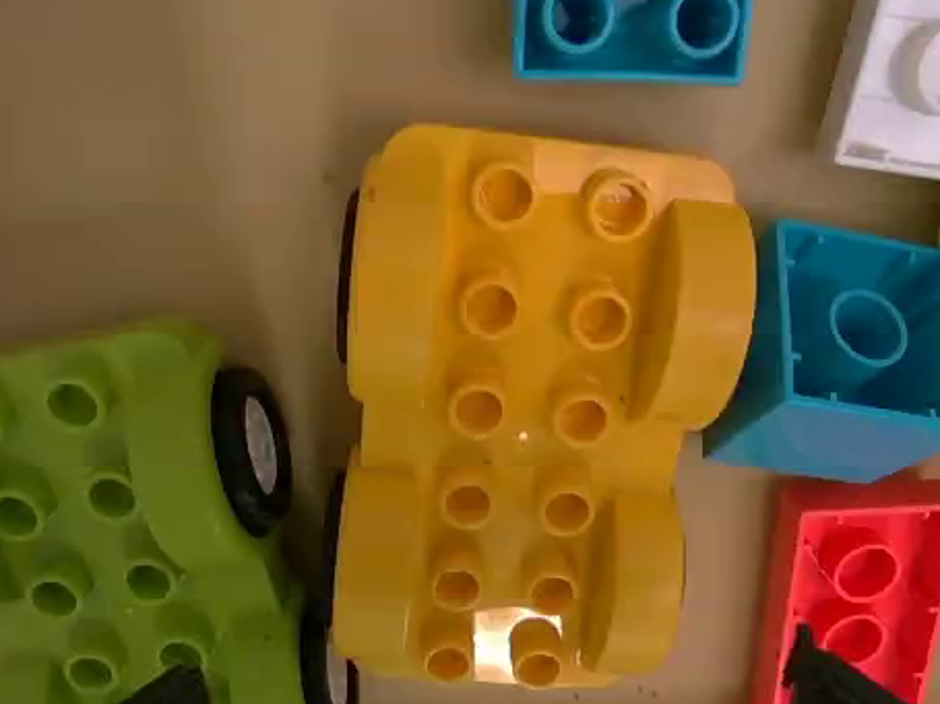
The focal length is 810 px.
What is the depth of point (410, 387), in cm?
11.9
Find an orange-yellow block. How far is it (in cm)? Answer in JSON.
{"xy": [550, 318], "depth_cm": 12.1}
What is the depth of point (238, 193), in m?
0.134
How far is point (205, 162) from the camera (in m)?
0.132
